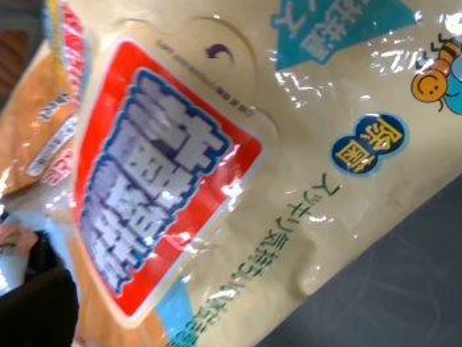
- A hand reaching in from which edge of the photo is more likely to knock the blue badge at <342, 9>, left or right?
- right
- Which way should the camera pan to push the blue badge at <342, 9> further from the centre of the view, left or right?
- left
